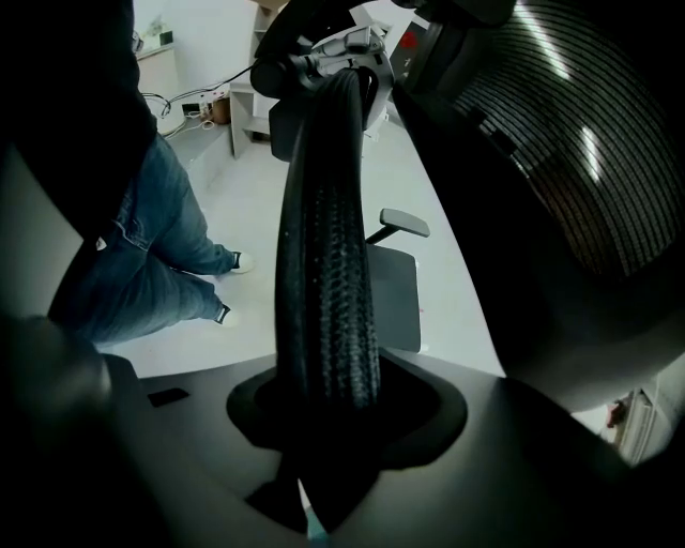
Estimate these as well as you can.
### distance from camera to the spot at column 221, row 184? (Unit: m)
1.025 m

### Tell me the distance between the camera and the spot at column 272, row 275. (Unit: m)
0.990 m

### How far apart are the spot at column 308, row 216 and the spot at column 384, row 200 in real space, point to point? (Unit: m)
1.693 m

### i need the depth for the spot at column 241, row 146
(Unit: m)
1.060 m

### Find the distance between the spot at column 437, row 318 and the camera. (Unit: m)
1.315 m

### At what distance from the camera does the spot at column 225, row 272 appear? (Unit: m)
0.830 m

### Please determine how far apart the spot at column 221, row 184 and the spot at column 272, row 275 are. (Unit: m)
0.896 m

